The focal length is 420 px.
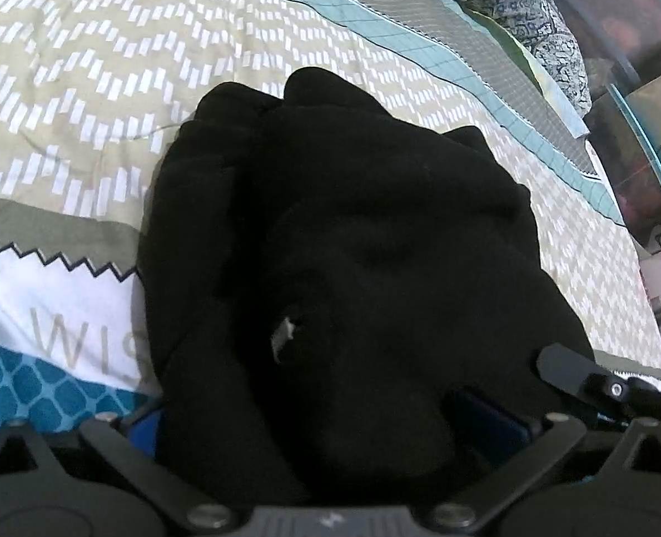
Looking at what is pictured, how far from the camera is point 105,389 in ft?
0.369

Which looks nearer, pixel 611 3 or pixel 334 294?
pixel 334 294

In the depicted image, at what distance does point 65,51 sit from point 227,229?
13.0 cm

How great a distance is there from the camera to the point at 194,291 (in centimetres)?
12.6

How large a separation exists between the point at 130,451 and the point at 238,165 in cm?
10.5

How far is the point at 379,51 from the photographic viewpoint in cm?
33.5

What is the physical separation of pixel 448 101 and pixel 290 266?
319 millimetres

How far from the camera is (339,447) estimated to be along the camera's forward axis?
10.0 cm

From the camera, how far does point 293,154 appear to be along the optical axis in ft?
0.432

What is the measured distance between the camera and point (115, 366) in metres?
0.118

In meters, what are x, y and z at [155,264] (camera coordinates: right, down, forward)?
(-0.057, -0.002, 0.128)

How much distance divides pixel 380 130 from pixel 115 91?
11.9 cm

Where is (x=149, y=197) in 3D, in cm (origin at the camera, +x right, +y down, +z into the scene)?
(-6.9, -2.8, 14.9)

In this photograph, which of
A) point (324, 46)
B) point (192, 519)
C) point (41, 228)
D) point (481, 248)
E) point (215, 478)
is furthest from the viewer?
point (324, 46)

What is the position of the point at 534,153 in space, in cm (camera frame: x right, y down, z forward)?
(25.3, -14.7, 46.4)

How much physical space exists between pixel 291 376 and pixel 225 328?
2.7 centimetres

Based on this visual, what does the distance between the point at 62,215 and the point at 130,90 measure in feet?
0.241

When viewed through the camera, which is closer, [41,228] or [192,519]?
[192,519]

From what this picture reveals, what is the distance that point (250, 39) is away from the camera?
236mm

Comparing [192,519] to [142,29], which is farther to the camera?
[142,29]

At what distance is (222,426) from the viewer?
103 millimetres

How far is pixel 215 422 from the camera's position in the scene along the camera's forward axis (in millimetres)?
103

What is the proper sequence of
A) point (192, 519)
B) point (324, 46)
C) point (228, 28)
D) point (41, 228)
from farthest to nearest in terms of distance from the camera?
1. point (324, 46)
2. point (228, 28)
3. point (41, 228)
4. point (192, 519)
